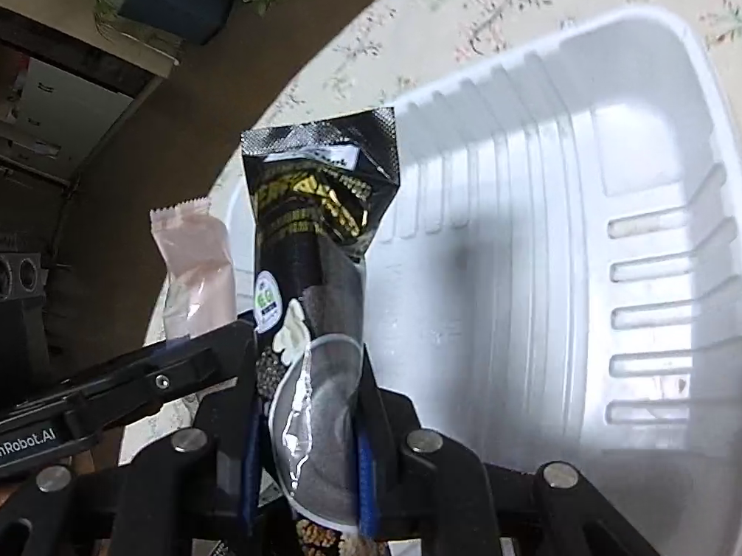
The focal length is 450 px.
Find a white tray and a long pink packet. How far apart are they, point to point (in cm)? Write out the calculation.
White tray: pixel (566, 283), depth ≈ 14.4 cm
Long pink packet: pixel (189, 237), depth ≈ 18.4 cm
Difference across the image ≈ 14.3 cm
Depth difference = 18.4 - 14.4 = 4.0 cm
Distance = sqrt(difference across the image^2 + depth difference^2) = sqrt(14.3^2 + 4.0^2) = 14.8 cm
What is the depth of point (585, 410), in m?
0.123
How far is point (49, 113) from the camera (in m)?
3.546
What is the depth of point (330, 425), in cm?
8.8
